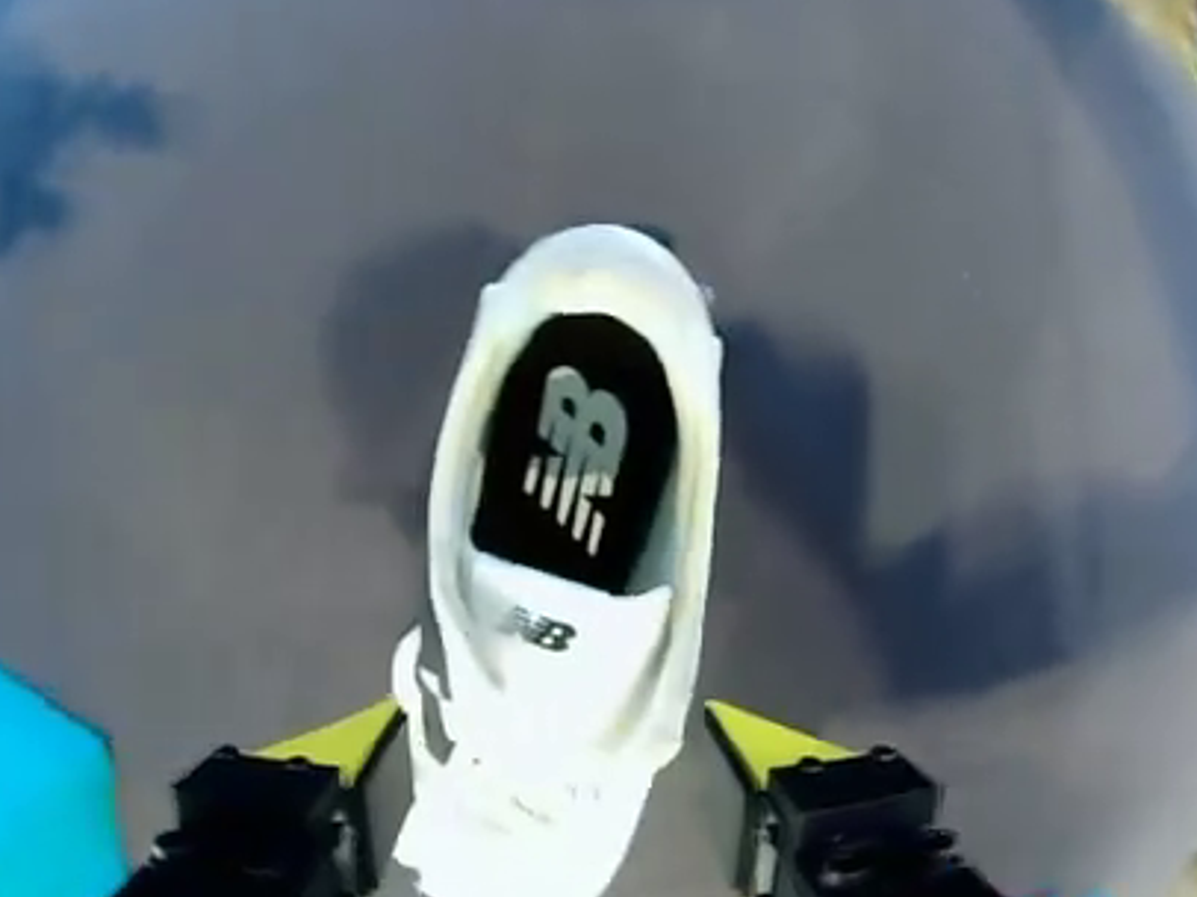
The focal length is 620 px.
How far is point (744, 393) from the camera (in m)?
0.240
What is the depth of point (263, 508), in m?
0.251
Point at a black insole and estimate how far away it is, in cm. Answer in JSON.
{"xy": [579, 435], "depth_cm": 20.4}
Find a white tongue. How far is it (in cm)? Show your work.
Position in the image: (567, 647)
Edges: (477, 638), (645, 670)
Size in the image = sqrt((645 - 477)^2 + (670 - 638)^2) = 171 px
Actual size ≈ 4.3 cm
Depth = focal length * actual size / size in the image = 620 * 4.3 / 171 = 15.6 cm
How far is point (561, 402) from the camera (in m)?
0.201
